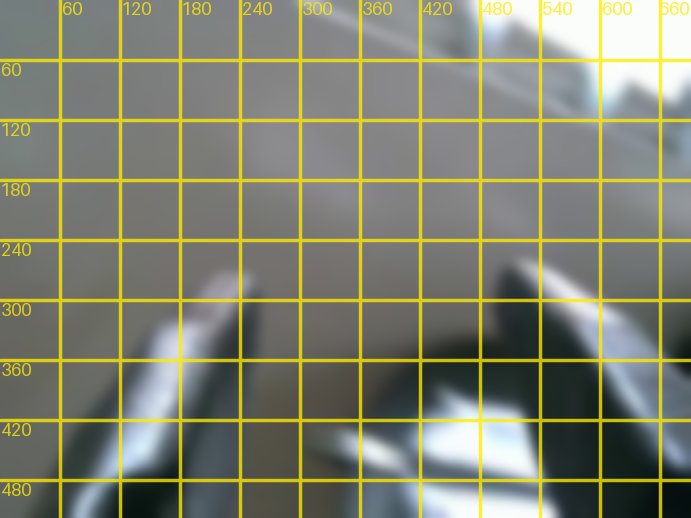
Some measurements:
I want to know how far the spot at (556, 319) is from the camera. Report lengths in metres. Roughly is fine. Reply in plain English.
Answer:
It's 0.08 metres away.
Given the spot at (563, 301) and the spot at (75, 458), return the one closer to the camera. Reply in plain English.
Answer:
The spot at (75, 458), by the look of it.
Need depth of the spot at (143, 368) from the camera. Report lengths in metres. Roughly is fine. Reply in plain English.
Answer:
0.07 metres or so.
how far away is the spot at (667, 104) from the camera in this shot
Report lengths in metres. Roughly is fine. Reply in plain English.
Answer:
Close to 0.71 metres.
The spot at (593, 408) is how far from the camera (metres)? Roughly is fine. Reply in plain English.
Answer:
0.07 metres, roughly.
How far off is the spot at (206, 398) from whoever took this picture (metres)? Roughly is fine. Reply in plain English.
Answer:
Looks like 0.07 metres.
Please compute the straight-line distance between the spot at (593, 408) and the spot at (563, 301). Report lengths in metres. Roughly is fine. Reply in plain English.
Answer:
Roughly 0.02 metres.
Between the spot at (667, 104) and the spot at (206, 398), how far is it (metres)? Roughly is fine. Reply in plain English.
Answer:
Around 0.81 metres, point to point.
